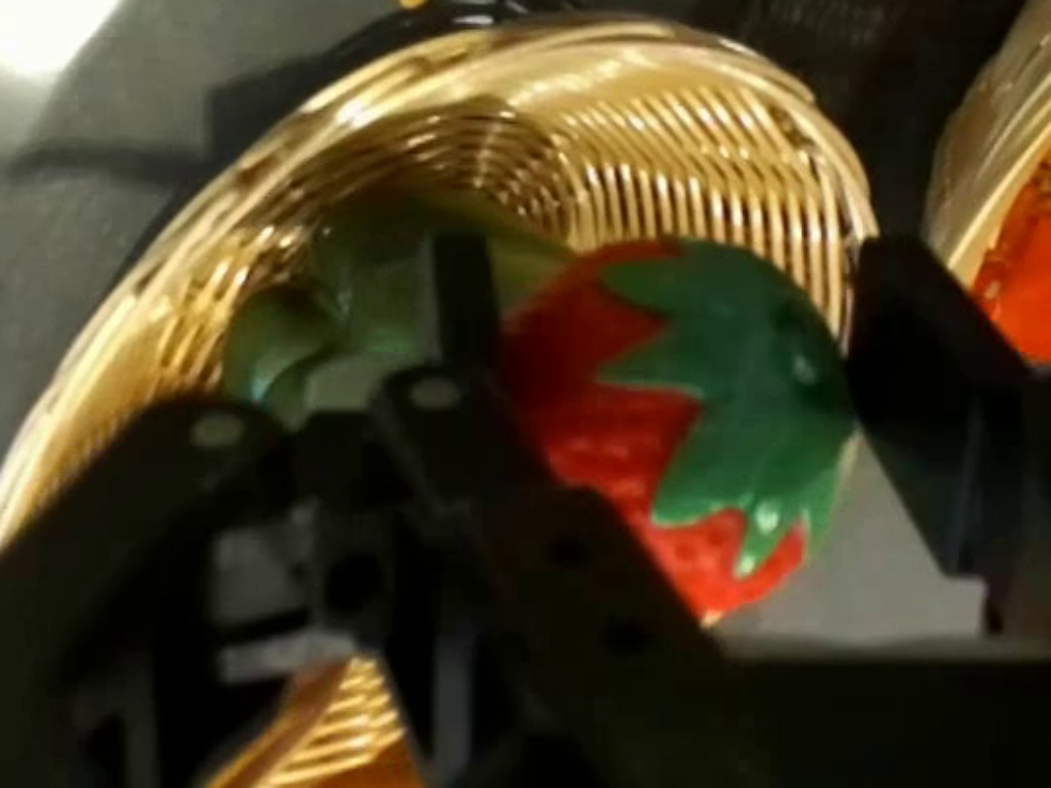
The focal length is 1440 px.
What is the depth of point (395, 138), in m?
0.281
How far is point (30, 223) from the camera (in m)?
0.295
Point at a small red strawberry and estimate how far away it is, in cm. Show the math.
Pixel: (672, 362)
Endpoints: (564, 269), (822, 528)
Apparent span = √((822 − 564)² + (528 − 269)²) = 366 px
Physical span ≈ 4.0 cm
Depth = focal length × physical span ÷ apparent span = 1440 × 4.0 ÷ 366 = 15.7 cm
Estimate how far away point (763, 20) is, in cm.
32.0
